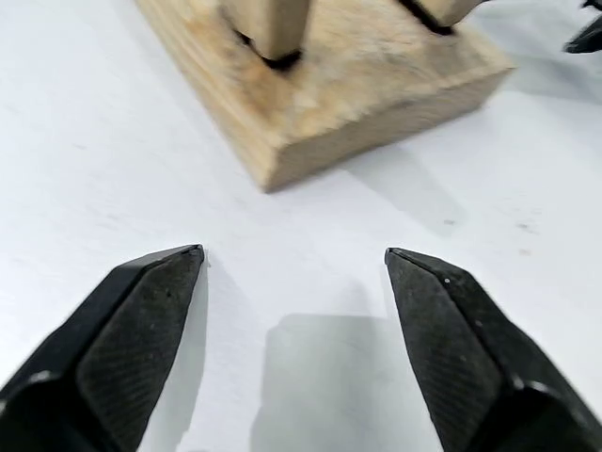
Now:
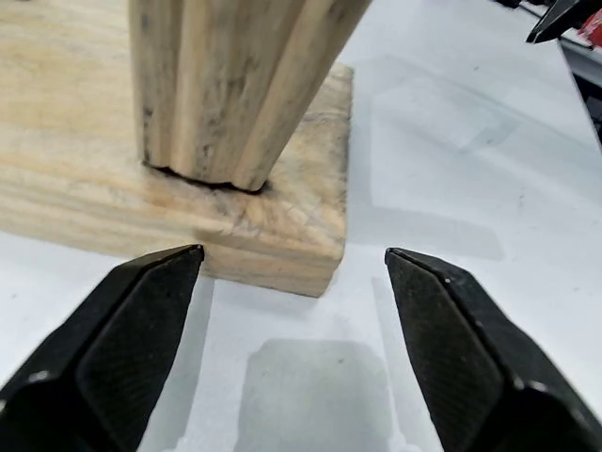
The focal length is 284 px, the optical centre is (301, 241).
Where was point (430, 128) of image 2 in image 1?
[543, 51]
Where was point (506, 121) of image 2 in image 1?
out of view
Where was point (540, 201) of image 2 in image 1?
out of view
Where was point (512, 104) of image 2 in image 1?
out of view
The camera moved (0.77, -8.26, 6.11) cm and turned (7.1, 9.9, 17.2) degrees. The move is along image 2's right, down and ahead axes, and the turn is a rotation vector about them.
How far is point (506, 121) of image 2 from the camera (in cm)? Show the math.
Match in image 1: out of view, so can't triangulate
Estimated depth: about 24.2 cm
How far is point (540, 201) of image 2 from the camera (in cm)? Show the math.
Match in image 1: out of view, so can't triangulate
Estimated depth: about 18.3 cm
